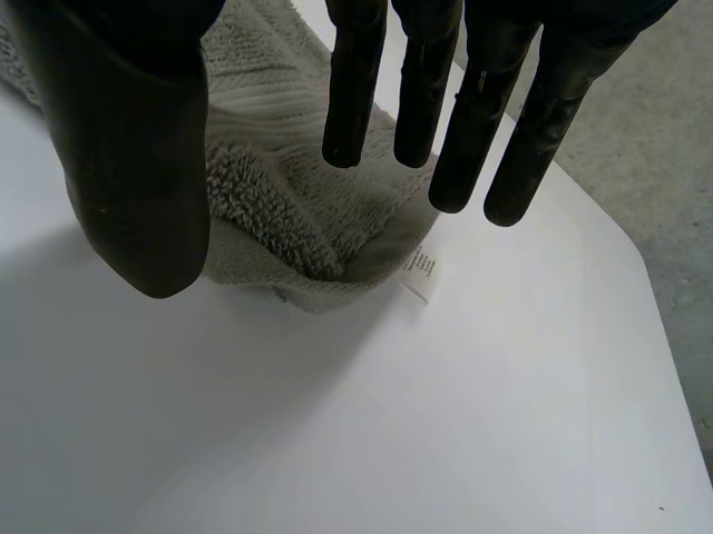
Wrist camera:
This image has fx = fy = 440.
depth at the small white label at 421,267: 21.9 centimetres
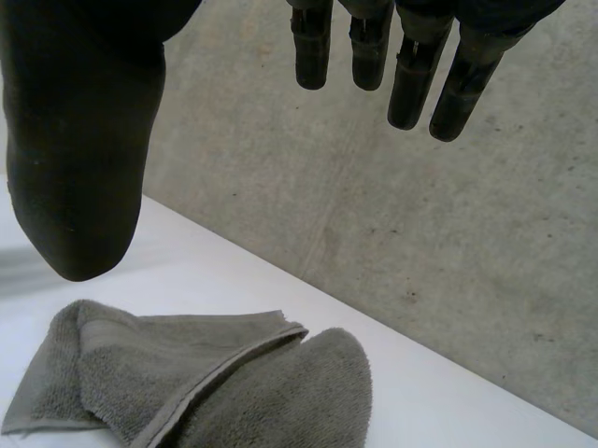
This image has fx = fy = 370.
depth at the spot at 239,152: 80.2 centimetres
